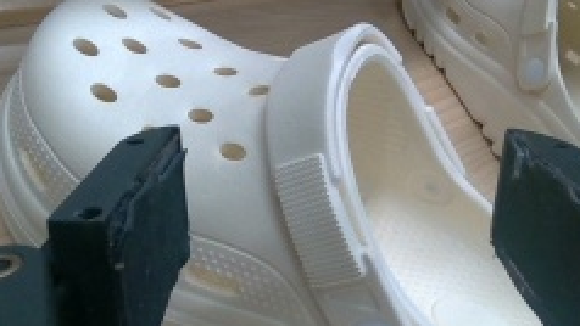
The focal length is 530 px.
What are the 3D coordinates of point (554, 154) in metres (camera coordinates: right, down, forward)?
(0.048, -0.002, 0.094)

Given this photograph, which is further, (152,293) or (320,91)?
(320,91)

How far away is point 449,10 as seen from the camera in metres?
0.377

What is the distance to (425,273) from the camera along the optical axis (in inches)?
8.27

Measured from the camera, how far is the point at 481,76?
1.130 ft

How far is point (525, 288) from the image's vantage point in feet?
0.314

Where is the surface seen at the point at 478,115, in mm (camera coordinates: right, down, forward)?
(126, -31, 348)

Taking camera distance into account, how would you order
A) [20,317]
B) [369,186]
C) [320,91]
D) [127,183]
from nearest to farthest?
1. [20,317]
2. [127,183]
3. [320,91]
4. [369,186]

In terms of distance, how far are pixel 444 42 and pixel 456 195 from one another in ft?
0.661

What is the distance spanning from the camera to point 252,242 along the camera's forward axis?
0.157 meters

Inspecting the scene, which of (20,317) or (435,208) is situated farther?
(435,208)

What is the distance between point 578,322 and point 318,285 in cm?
8.0

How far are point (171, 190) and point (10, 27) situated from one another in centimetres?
23.3

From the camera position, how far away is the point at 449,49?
37.2 cm

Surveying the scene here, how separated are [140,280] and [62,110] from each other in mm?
112

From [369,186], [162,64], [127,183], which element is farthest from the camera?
[369,186]

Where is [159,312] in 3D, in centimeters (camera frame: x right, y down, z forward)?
(-2.2, 2.6, 9.2)

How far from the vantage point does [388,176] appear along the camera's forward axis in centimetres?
21.5

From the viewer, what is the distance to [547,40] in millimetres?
300

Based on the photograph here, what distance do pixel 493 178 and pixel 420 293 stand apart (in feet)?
0.458

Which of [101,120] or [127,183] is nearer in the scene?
[127,183]

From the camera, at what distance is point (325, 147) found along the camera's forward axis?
14.5 centimetres

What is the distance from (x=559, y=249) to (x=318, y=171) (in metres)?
0.071
